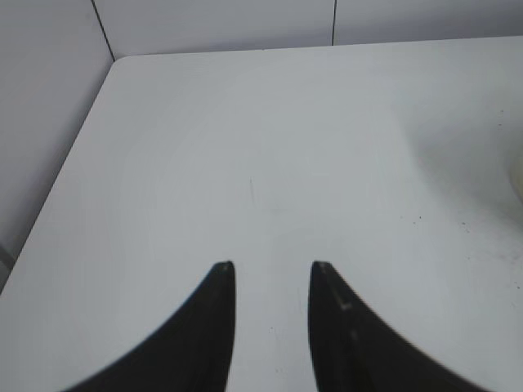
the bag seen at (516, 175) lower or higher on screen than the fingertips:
Higher.
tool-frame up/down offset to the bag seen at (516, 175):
8.3 centimetres down.
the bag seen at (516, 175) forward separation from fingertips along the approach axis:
33.0 centimetres.
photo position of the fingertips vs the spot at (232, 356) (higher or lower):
Higher.
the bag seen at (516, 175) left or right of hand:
Right.
